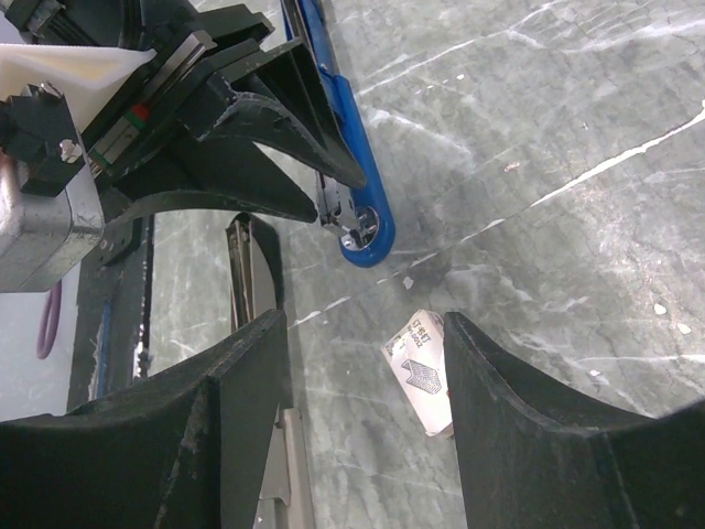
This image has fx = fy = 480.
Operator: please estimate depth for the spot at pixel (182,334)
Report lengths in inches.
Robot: About 15.3 in.
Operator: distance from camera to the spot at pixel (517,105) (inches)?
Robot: Roughly 9.9 in from the viewpoint.
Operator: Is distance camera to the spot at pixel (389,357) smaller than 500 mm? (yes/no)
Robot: yes
